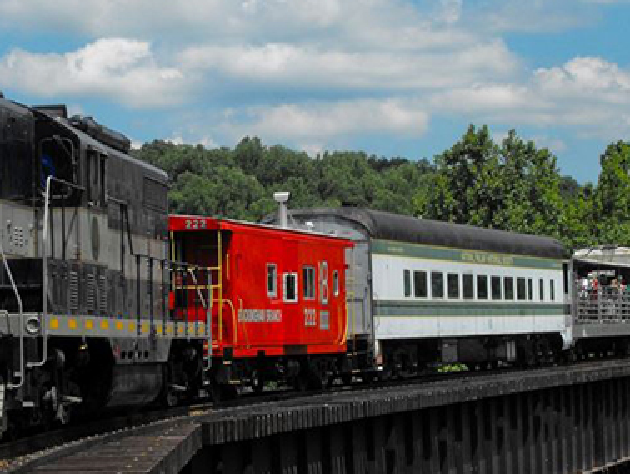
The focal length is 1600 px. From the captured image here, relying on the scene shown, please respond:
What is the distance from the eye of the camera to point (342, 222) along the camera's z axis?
3810cm

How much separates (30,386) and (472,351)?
28.4 m

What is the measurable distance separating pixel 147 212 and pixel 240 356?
499cm

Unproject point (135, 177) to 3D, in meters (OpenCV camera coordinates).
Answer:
(-2.63, -0.87, 23.52)

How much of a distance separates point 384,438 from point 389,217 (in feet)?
50.9

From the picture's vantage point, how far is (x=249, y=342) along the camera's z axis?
2894 cm

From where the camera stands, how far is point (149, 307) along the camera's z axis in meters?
23.3

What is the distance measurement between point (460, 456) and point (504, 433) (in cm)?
279

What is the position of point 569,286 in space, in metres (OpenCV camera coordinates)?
(8.35, 1.62, 52.90)

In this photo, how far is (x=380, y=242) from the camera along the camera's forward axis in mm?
38393

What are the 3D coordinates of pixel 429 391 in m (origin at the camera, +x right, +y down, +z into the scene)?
(1.88, 2.54, 26.40)

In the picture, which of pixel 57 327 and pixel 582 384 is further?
pixel 582 384

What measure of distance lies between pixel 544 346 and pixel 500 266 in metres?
6.15

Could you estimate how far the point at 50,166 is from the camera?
789 inches

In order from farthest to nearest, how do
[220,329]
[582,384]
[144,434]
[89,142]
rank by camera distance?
[582,384], [220,329], [89,142], [144,434]

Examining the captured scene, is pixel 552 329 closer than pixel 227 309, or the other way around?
pixel 227 309

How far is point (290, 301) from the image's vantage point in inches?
1238

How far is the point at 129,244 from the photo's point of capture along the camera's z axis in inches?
895

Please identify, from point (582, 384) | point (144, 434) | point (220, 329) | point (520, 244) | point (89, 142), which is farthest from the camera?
point (520, 244)

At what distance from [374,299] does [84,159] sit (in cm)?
1724

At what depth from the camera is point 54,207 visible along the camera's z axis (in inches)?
776

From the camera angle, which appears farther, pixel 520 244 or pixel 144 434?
pixel 520 244

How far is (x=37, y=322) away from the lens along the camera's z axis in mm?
18143
